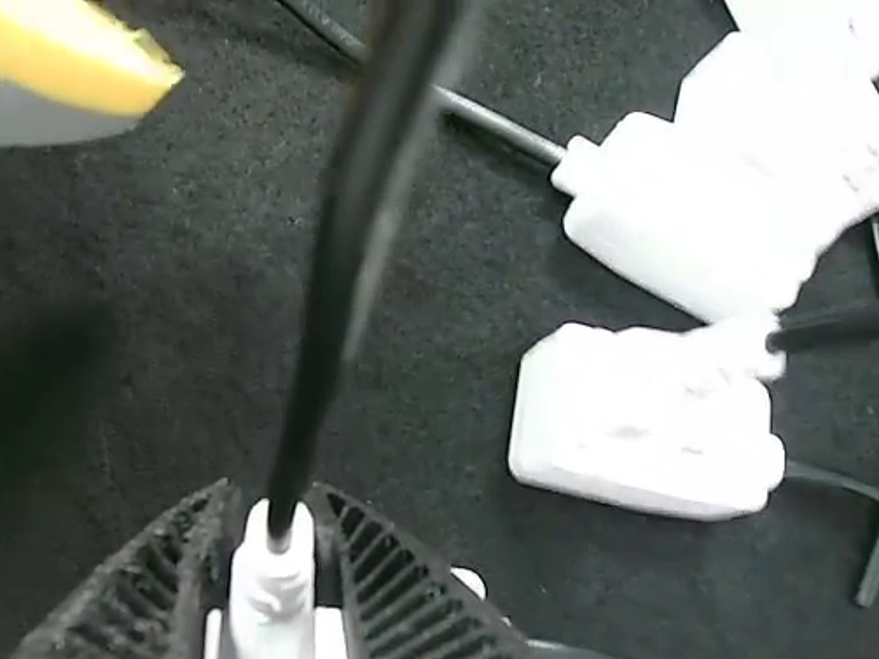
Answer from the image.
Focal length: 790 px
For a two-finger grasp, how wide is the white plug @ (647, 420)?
~5.1 cm

